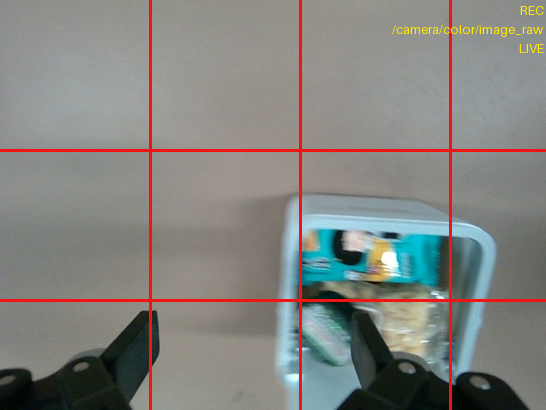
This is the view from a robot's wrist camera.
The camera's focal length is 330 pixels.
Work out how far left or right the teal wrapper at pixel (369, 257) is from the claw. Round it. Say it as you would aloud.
right: eight centimetres
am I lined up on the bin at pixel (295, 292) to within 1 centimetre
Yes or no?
no
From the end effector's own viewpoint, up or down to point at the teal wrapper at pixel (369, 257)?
up
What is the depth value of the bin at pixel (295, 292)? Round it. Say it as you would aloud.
twenty-five centimetres
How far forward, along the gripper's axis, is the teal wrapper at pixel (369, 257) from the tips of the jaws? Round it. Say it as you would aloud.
eight centimetres
